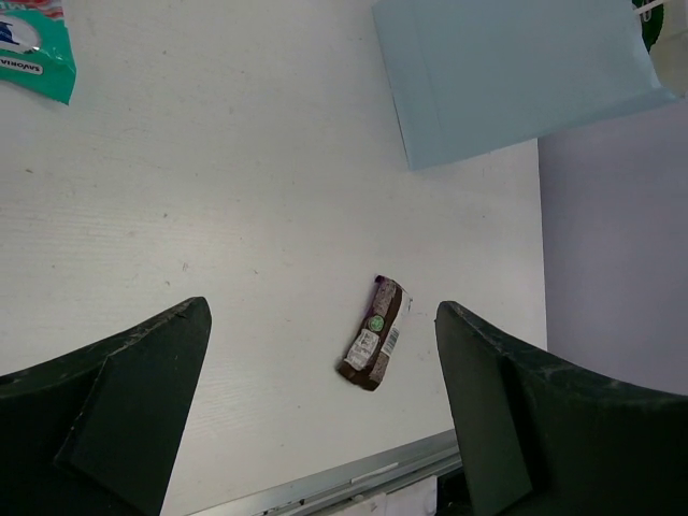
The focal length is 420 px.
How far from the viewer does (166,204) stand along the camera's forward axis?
346 mm

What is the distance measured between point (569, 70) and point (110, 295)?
0.43 metres

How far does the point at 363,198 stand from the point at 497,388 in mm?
407

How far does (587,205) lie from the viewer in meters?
0.76

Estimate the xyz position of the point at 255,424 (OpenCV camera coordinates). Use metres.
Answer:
(-0.073, 0.148, 0.384)

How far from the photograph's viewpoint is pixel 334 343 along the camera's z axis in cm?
44.7

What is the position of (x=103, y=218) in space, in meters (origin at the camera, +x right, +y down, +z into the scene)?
(-0.175, -0.033, 0.316)

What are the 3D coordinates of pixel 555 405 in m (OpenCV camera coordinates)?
(0.036, 0.023, 0.068)

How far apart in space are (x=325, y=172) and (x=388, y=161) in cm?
10.2

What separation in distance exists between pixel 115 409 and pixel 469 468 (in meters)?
0.09

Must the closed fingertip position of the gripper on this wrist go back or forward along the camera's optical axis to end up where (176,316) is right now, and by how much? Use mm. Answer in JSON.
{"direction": "back", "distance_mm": 27}

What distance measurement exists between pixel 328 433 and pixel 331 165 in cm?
28.4

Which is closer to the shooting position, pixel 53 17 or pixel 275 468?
pixel 53 17

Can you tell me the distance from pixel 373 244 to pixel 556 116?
0.22 metres

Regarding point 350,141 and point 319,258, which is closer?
point 319,258

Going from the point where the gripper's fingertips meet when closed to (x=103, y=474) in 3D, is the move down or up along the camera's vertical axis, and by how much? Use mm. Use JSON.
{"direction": "down", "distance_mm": 26}

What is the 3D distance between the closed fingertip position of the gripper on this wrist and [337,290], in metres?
0.30

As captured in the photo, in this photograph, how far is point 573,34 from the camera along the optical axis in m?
0.35

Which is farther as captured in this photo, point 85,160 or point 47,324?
point 85,160

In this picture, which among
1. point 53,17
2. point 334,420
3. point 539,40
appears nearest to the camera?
point 53,17

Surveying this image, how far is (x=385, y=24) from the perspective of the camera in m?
0.50

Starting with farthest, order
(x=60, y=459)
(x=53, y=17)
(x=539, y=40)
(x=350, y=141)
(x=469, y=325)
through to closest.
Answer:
(x=350, y=141)
(x=539, y=40)
(x=53, y=17)
(x=469, y=325)
(x=60, y=459)

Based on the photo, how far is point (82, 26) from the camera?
1.034ft

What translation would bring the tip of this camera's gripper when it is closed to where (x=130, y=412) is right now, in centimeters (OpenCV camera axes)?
(-4.1, 1.7, -5.5)

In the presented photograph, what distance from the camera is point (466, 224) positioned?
61.0cm

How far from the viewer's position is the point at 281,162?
41.9 cm

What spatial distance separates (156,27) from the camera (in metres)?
0.35
